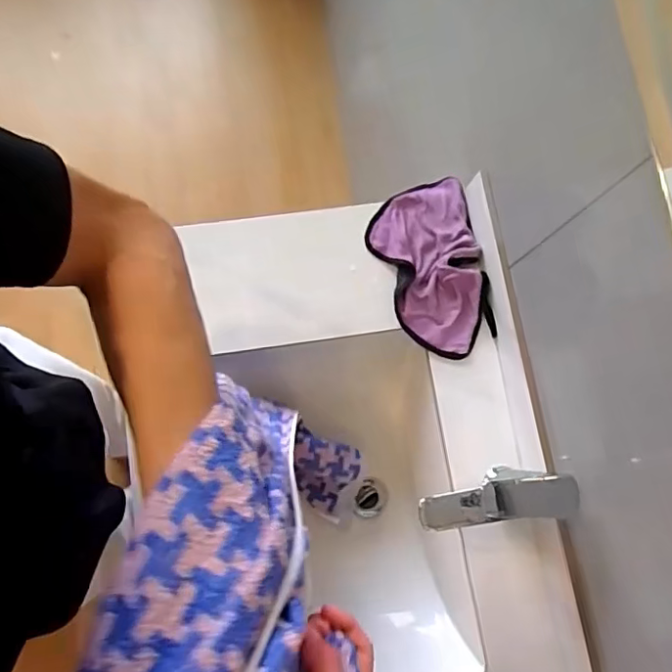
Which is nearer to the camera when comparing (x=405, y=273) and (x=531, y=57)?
(x=405, y=273)

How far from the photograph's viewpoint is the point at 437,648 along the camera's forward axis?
0.676 m

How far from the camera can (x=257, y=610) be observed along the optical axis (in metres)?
0.301

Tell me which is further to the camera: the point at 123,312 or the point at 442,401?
the point at 442,401

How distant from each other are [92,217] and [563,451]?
0.617 m

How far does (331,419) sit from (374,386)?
0.259ft

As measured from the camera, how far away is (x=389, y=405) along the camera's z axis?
2.539ft

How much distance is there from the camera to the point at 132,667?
276 mm

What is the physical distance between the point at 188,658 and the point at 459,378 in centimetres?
51.9

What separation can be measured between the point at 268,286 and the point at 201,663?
20.31 inches

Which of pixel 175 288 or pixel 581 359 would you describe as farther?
pixel 581 359

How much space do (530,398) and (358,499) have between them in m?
0.296

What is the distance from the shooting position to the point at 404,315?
0.720 m

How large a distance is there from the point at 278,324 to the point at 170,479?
0.416m

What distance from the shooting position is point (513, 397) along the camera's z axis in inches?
28.10

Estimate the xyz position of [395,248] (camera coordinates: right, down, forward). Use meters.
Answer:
(0.079, -0.116, 0.732)

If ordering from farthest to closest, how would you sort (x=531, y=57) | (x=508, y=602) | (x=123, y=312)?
(x=531, y=57)
(x=508, y=602)
(x=123, y=312)

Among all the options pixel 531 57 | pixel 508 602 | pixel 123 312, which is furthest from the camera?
pixel 531 57

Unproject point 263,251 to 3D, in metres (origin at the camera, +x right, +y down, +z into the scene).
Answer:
(-0.098, -0.113, 0.733)

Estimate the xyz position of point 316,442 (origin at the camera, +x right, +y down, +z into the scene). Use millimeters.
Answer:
(-27, 146, 747)

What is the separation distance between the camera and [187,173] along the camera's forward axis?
6.394ft

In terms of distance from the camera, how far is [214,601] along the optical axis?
0.299 m

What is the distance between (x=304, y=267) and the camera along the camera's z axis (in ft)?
2.432
